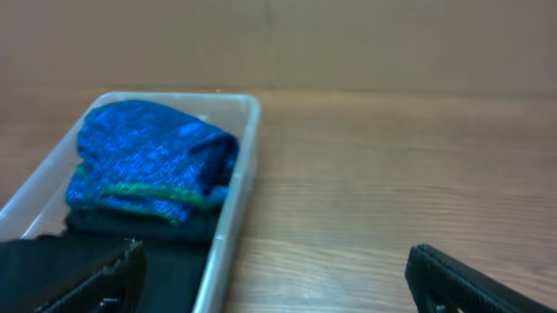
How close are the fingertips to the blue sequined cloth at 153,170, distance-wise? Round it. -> About 28cm.
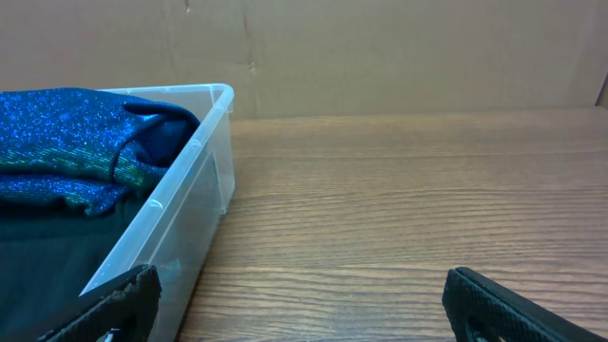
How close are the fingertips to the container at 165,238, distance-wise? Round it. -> About 15cm.
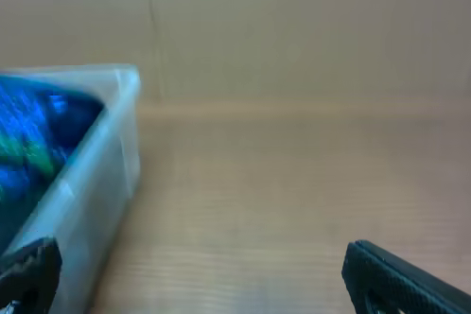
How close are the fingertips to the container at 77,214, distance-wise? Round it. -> About 15cm.
